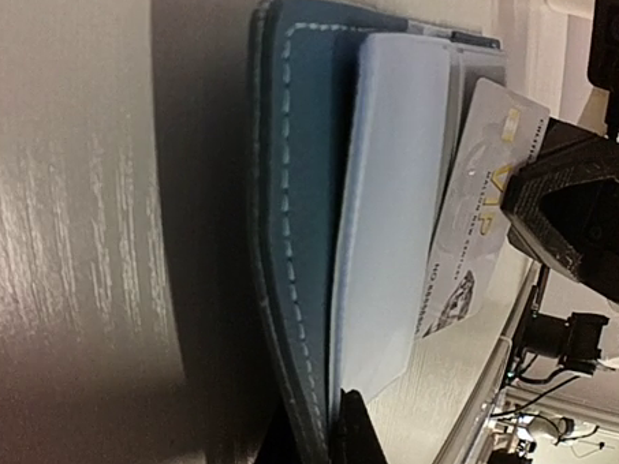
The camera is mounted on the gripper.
Which half of the photo should I crop off to keep the credit card @ column 476, row 209, right or left?
left
If the photo were flipped vertically, which side would the credit card @ column 476, row 209 be on, left or right?
right
